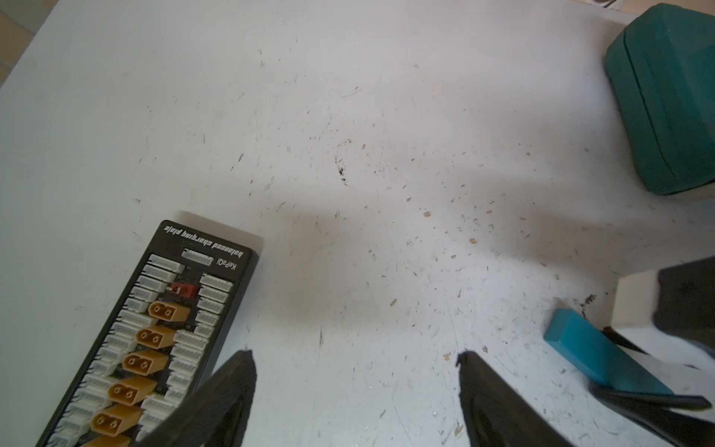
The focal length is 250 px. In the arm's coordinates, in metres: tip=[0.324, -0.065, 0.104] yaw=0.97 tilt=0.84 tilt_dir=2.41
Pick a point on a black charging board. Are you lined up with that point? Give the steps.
Black charging board: pixel (173, 329)
Spot straight below the gripper: (338, 342)
Error right in the picture: about -0.109 m
Error up in the picture: about 0.009 m
Picture right, in the arm's axes = (cos(yaw), sin(yaw)) = (cos(0.97), sin(0.97)) = (0.565, 0.825)
Picture up, in the arm's axes = (-sin(yaw), cos(yaw)) = (-0.825, 0.565)
Move = error right * picture right + error up * picture up = -0.109 * (0.565, 0.825) + 0.009 * (-0.825, 0.565) = (-0.069, -0.085) m
New position = tip + move = (0.324, -0.065) + (-0.069, -0.085) = (0.255, -0.150) m
Length of the move = sqrt((-0.069)^2 + (-0.085)^2) = 0.109 m
Lined up (within 0.02 m)? 0.109 >= 0.02, so no
